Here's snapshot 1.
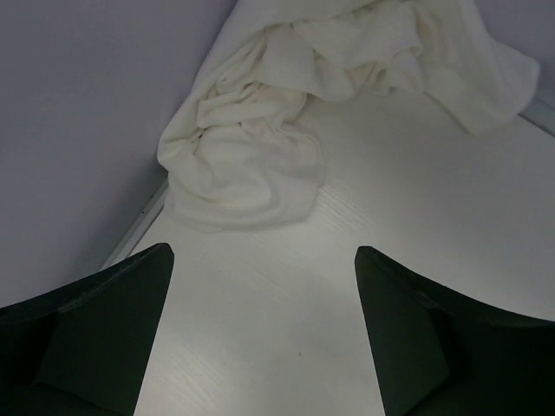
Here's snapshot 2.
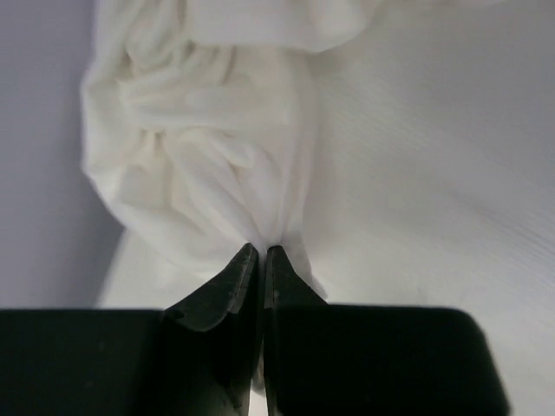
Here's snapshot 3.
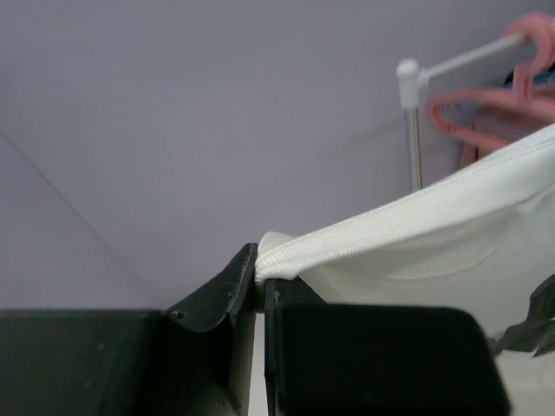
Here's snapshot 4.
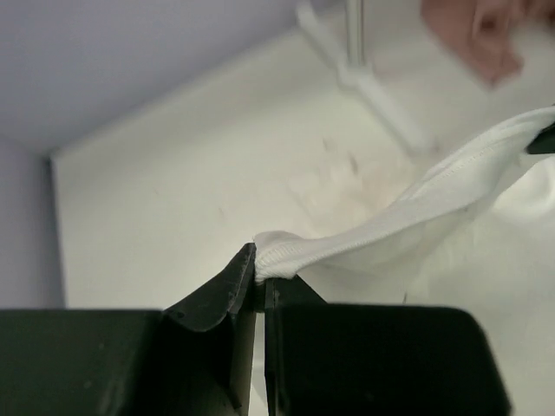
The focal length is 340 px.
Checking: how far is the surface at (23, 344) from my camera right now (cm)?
Maybe 3.2 centimetres.
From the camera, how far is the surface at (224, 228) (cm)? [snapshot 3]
About 78.5 centimetres.
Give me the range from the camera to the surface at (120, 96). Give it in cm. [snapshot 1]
Somewhere near 25.3 centimetres.
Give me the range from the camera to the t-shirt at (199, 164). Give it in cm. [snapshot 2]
Looks like 19.3 centimetres.
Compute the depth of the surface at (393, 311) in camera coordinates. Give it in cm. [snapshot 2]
I'd say 3.4 centimetres.
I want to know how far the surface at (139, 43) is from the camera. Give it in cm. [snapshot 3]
About 54.7 centimetres.
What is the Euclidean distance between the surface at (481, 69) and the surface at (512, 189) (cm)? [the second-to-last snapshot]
Estimated: 66.9 centimetres.
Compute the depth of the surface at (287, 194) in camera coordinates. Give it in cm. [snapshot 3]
Roughly 76.7 centimetres from the viewpoint.
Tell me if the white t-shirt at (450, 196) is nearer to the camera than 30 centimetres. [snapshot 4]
yes
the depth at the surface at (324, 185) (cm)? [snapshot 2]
It's about 20.8 centimetres away.
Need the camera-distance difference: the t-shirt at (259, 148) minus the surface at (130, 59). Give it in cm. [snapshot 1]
10.9 centimetres behind.
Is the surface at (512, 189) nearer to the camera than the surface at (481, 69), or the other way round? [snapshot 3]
That would be the surface at (512, 189).
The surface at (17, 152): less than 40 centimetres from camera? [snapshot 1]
yes
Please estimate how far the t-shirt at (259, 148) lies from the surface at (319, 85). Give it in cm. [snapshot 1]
I get 8.9 centimetres.
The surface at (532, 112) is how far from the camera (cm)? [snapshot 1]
It's roughly 32.7 centimetres from the lens.
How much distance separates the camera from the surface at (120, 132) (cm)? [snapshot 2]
Approximately 20.0 centimetres.
